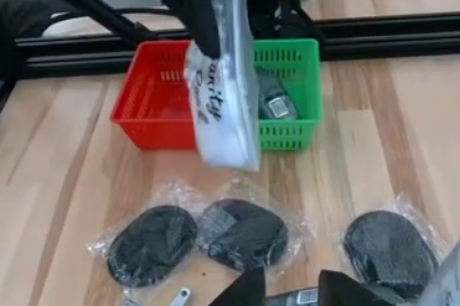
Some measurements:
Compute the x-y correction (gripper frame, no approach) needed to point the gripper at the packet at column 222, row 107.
0.029 m to the left, 0.032 m up
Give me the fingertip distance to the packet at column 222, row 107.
0.147 m
